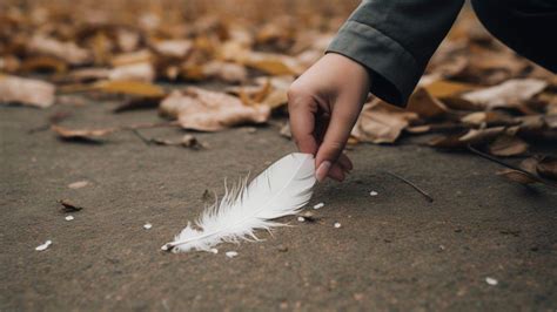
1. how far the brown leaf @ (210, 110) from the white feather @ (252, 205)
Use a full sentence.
The white feather @ (252, 205) lies at a distance from the brown leaf @ (210, 110) of about 338 mm.
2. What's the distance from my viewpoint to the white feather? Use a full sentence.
The white feather appears at a camera distance of 795 mm.
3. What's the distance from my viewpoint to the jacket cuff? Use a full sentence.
The distance between the camera and the jacket cuff comes out to 773 mm.
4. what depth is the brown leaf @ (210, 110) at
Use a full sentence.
The distance from the camera to the brown leaf @ (210, 110) is 1108 mm.
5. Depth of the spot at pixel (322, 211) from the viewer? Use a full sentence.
The distance between the camera and the spot at pixel (322, 211) comes out to 779 mm.
